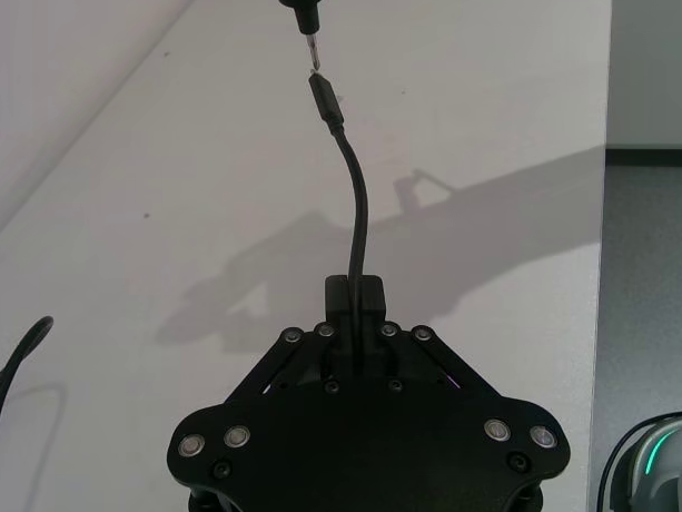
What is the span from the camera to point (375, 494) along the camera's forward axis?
91 mm

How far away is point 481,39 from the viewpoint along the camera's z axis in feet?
1.376

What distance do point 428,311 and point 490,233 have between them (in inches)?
2.75

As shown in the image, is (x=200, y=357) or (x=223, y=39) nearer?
(x=200, y=357)

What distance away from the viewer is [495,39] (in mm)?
414

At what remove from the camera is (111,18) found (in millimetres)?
521

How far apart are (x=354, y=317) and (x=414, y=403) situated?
0.049m

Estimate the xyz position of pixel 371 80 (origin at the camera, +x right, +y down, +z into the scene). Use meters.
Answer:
(0.029, -0.170, 0.421)

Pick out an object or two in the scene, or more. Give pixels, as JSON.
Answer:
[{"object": "cable", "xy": [361, 202]}]

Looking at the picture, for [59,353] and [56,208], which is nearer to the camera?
[59,353]

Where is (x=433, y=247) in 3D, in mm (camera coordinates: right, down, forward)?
(62, -6, 296)

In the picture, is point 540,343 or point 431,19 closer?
point 540,343

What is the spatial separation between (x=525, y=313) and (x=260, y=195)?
22.7 cm

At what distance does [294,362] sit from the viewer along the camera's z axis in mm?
142

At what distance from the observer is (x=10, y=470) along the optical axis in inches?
10.99

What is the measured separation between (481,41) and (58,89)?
0.451 metres

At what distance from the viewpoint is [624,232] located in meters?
0.956

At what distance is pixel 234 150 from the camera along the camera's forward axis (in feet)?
1.368
